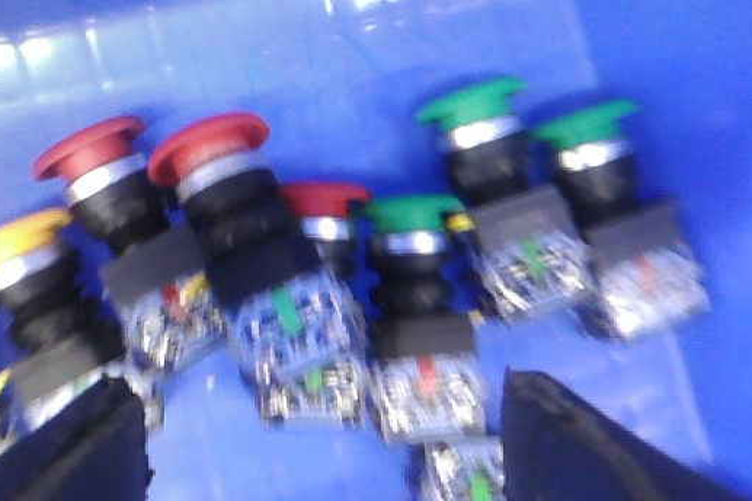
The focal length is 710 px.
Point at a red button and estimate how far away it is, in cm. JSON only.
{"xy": [104, 141], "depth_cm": 21.7}
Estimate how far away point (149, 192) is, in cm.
22.3
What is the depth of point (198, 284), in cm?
22.3
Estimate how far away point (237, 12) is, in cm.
25.7
